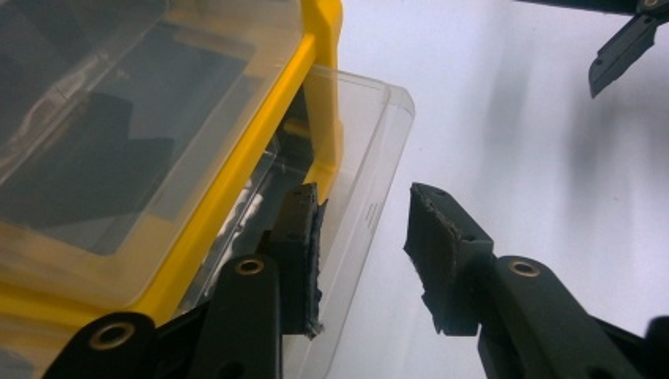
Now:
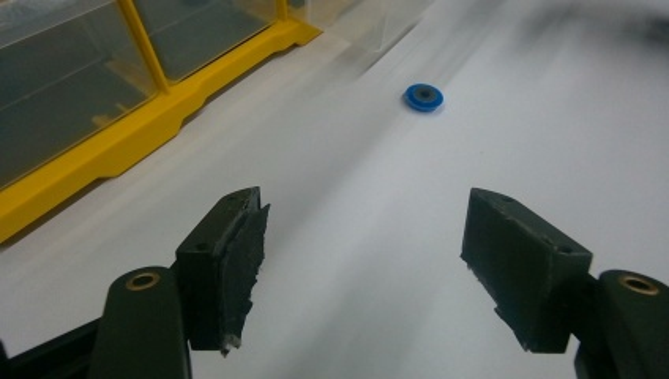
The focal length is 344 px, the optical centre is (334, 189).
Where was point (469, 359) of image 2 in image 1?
out of view
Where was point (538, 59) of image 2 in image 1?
[606, 260]
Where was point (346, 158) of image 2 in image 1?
out of view
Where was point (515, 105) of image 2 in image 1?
out of view
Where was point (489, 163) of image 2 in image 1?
out of view
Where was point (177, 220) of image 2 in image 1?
out of view
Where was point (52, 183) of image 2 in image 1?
out of view
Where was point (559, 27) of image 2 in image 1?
[607, 172]
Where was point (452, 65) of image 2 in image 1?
hidden
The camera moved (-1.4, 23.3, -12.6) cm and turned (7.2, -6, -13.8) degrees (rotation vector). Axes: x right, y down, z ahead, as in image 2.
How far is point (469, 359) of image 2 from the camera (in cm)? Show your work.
Match in image 1: out of view, so can't triangulate
Depth by eye ≈ 16.7 cm
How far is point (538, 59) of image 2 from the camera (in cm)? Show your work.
Match in image 1: (606, 260)
Lens distortion: small
With the camera's turn undone = (606, 260) rotated by (-7.2, 6, 13.8) degrees = (651, 394)
Shift in y = 394 − 59 = 335 px
Pixels from centre = 394 − 189 = 205 px
Depth = (focal length × move down − pixels from centre × move ahead) / shift = (344 × 23.3 − 205 × (-12.6)) / 335 = (8015.2 − (-2583)) / 335 = 10598.2 / 335 = 31.6 cm
